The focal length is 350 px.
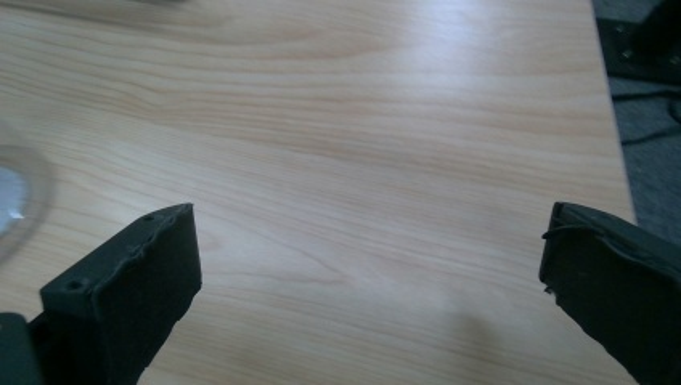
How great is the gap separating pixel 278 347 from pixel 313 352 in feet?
0.037

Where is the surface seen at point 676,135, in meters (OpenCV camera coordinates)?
(1.137, -0.191, 1.172)

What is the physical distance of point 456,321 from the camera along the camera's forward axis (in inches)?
4.49

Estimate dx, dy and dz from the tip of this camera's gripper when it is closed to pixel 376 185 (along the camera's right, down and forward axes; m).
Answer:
(0.006, -0.009, 0.029)

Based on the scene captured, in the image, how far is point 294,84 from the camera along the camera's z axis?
173 millimetres

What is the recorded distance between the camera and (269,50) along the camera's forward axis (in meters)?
0.186

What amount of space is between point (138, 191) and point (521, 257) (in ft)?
0.493

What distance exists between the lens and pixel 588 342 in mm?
110

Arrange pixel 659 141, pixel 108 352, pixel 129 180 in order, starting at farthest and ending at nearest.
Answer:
pixel 659 141 > pixel 129 180 > pixel 108 352

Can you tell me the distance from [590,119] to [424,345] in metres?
0.129

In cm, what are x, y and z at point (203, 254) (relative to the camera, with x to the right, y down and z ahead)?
(-5.0, 2.3, 12.7)

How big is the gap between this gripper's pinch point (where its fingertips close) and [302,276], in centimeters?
3.3

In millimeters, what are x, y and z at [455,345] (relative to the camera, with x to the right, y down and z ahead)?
(37, 49, 110)

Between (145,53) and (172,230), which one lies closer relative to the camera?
(172,230)

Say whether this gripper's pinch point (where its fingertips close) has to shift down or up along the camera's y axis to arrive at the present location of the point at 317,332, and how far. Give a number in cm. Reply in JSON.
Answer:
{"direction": "down", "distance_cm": 3.9}

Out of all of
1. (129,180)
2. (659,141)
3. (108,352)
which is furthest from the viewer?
(659,141)

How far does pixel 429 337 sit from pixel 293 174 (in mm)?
80

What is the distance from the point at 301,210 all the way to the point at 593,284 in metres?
0.094

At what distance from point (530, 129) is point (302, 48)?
0.394ft

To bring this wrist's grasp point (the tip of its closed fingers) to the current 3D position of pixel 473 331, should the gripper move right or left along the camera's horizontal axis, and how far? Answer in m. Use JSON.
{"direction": "right", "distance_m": 0.034}

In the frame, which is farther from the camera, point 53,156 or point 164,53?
point 164,53

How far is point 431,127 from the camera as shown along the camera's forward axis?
0.157 m

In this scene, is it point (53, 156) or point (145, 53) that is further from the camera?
point (145, 53)

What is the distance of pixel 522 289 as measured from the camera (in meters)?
0.119

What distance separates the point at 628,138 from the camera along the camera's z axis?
1173 mm

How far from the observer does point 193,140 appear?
0.155 meters

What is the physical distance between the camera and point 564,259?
0.077 m
